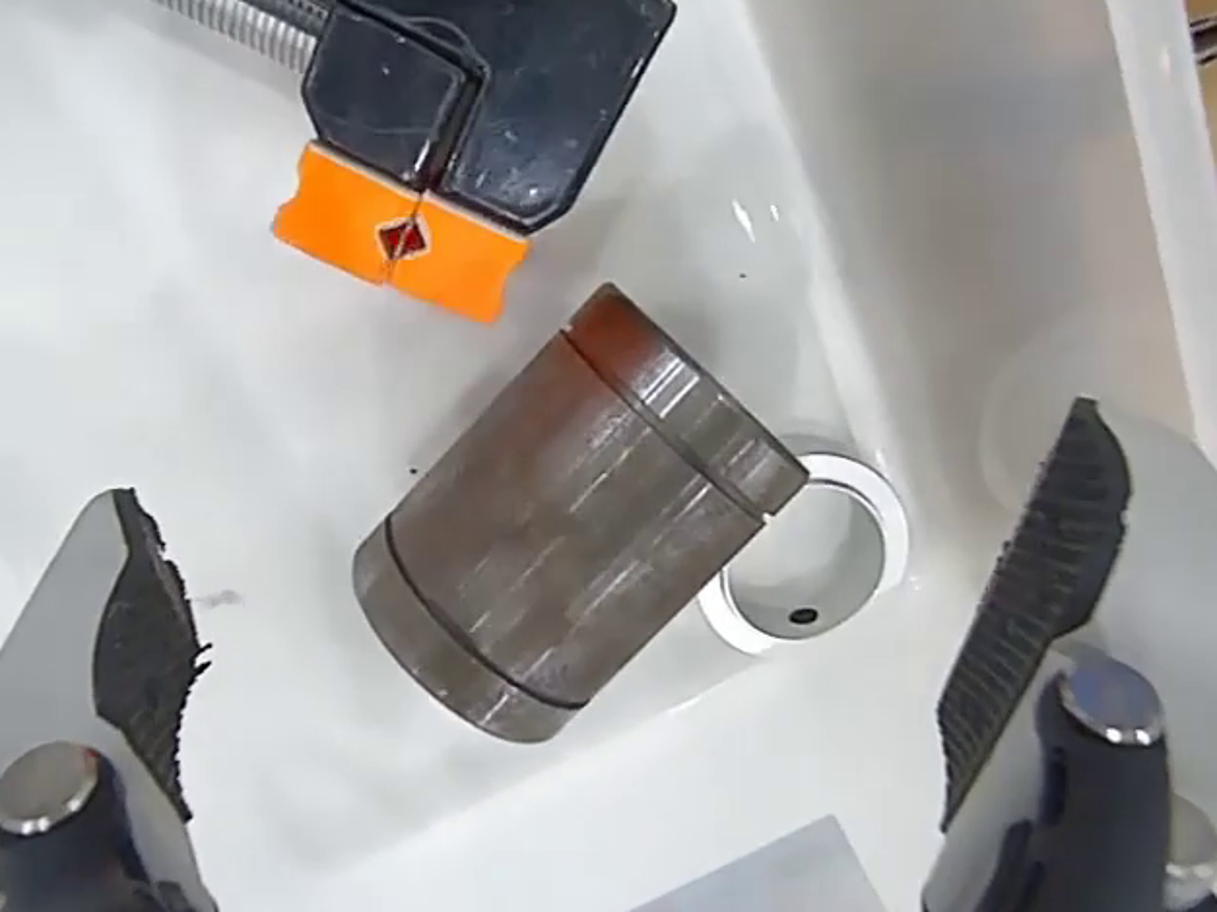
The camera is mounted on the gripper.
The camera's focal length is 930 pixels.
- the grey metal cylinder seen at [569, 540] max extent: 70 mm.
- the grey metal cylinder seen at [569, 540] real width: 49 mm.
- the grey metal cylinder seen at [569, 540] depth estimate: 153 mm.
